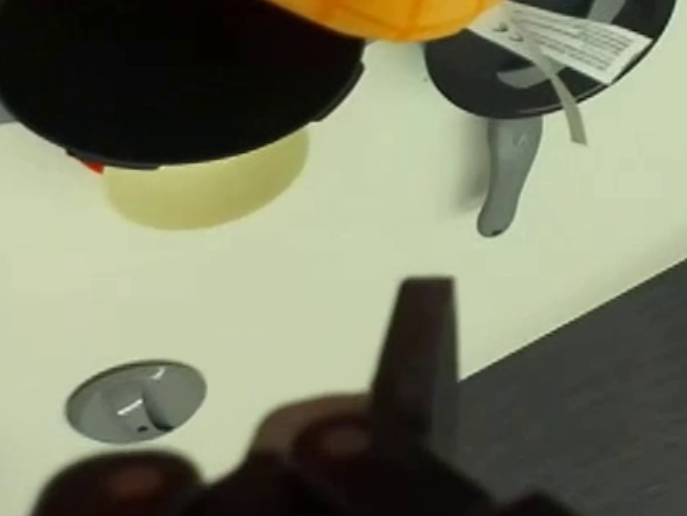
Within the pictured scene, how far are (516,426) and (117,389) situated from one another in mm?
584

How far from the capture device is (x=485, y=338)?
0.772 meters

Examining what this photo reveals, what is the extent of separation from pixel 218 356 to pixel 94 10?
0.296 metres

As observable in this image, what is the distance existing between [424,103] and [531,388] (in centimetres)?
67.4

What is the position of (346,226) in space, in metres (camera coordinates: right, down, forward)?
(0.003, -0.016, 0.630)

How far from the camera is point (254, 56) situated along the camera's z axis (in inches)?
17.48

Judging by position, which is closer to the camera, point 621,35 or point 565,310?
point 621,35

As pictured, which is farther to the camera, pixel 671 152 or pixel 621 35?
pixel 671 152

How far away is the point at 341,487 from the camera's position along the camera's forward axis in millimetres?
112

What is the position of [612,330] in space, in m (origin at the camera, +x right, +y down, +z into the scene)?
(0.261, 0.072, 1.162)

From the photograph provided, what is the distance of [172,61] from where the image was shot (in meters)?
0.447

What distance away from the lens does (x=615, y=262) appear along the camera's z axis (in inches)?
29.17

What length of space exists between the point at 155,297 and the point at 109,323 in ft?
0.093

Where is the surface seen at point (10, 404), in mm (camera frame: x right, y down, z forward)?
(-171, 75, 681)

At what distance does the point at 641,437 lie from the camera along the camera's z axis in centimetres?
112.1

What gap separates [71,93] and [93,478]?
32.6 centimetres

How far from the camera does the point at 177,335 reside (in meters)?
0.671

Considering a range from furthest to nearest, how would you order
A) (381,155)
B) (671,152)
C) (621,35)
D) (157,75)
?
(671,152) → (381,155) → (157,75) → (621,35)

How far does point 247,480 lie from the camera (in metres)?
0.122

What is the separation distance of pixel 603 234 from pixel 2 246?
1.096 ft

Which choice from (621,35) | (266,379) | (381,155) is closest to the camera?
(621,35)

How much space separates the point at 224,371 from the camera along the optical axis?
28.22 inches

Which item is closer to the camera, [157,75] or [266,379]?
[157,75]
